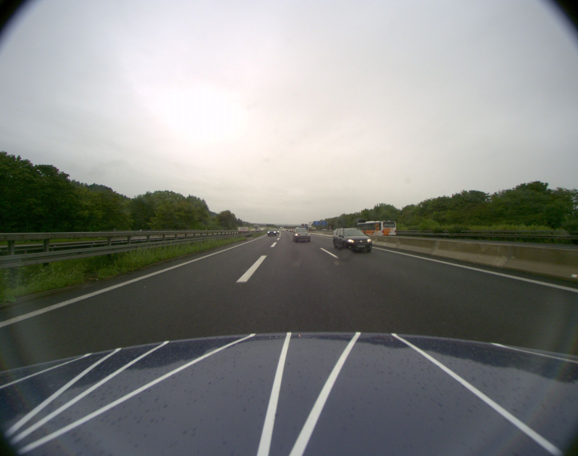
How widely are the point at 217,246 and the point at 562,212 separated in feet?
201

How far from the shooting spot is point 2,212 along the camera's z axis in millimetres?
21125

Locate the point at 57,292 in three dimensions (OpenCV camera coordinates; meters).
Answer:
(-6.38, 1.78, 5.60)

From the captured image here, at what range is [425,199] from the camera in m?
77.4

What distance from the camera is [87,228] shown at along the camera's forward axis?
3380 cm

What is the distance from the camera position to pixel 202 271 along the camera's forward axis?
844 cm

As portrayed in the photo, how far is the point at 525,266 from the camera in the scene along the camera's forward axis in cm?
643

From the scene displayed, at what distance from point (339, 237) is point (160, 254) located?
11.0 m

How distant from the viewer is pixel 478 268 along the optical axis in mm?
7823

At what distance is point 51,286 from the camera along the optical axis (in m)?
5.61

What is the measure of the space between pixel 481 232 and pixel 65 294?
3572 centimetres

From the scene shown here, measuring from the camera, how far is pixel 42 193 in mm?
23387

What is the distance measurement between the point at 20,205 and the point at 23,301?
28.6 m

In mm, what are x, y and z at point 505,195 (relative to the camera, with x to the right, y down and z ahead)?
(50924, -7621, 48183)

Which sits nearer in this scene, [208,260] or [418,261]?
[418,261]

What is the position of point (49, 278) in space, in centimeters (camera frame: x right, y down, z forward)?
(-724, 154, 617)

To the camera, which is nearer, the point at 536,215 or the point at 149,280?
the point at 149,280

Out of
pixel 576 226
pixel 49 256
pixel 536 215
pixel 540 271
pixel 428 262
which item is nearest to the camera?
pixel 540 271

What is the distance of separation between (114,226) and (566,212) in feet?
262

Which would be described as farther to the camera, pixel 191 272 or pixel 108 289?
pixel 191 272

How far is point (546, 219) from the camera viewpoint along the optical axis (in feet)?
130

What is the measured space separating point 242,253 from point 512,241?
92.4 feet

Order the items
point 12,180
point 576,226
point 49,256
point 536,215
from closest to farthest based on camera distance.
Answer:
point 49,256 → point 576,226 → point 12,180 → point 536,215
